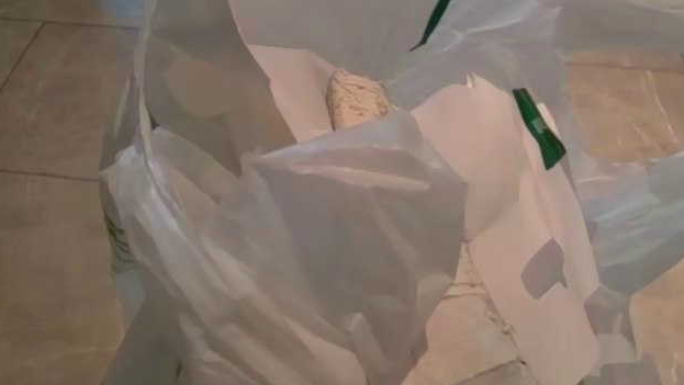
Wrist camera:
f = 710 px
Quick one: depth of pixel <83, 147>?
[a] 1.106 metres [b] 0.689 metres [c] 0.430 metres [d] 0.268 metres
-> a
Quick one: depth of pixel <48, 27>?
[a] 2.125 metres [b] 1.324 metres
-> b
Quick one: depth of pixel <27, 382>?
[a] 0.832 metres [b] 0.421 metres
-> a
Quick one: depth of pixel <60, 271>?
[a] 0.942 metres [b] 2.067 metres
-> a
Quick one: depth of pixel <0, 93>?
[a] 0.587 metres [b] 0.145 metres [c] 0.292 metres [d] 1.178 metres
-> d
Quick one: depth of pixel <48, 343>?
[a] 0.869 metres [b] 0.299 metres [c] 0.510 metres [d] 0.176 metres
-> a
